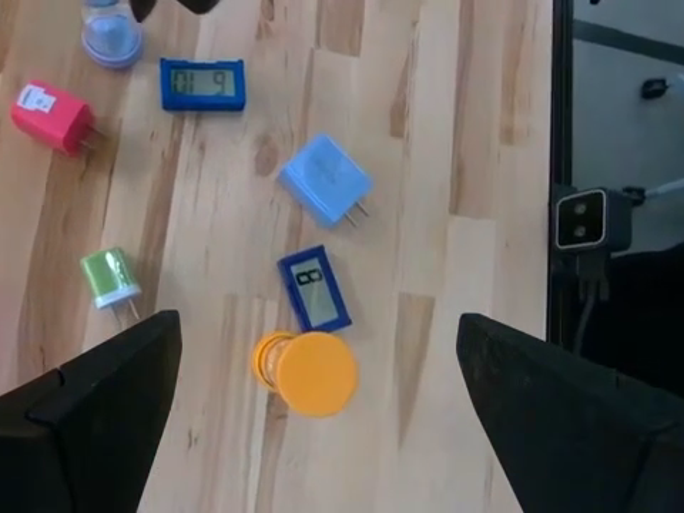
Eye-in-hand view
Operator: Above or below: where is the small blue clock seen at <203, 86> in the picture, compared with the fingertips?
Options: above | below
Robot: above
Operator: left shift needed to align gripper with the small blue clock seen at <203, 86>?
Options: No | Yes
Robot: Yes
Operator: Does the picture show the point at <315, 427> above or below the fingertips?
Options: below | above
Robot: below
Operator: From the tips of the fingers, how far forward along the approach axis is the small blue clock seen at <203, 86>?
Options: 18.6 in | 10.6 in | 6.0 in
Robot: 10.6 in
